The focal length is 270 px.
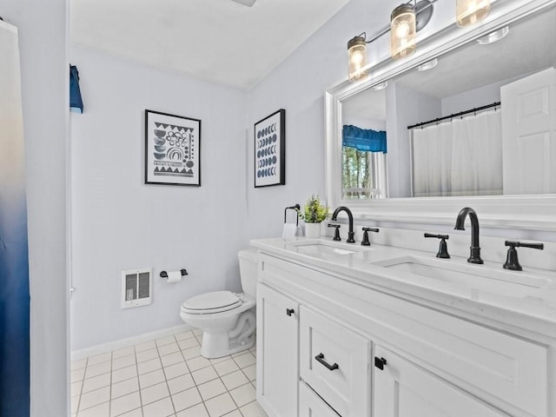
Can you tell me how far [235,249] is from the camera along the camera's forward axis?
2.69 metres

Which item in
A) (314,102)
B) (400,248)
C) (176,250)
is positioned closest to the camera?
(400,248)

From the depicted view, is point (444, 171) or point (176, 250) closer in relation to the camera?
point (444, 171)

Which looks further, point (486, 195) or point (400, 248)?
point (400, 248)

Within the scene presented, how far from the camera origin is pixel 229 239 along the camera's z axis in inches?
104

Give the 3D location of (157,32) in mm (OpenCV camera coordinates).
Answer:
(-827, -1209, 1874)

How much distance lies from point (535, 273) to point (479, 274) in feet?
0.46

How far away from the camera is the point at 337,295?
3.18 ft

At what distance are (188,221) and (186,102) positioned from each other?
3.49ft

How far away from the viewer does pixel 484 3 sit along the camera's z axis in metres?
1.00

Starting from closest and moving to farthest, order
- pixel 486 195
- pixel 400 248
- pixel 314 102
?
pixel 486 195
pixel 400 248
pixel 314 102

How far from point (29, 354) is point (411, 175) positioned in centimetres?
153

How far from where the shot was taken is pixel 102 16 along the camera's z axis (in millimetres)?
1723

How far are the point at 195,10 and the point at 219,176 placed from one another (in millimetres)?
1303

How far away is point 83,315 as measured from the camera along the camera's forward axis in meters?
2.04

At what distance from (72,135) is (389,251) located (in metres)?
2.24

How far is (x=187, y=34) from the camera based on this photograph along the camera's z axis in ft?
6.19

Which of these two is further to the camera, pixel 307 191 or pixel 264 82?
pixel 264 82

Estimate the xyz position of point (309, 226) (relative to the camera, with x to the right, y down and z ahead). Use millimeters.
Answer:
(192, 108, 1649)

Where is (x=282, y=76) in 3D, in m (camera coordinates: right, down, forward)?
(0.04, -1.07, 2.20)

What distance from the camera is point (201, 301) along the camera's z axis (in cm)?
203

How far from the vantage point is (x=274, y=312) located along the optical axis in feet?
4.42

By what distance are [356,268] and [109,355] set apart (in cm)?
215
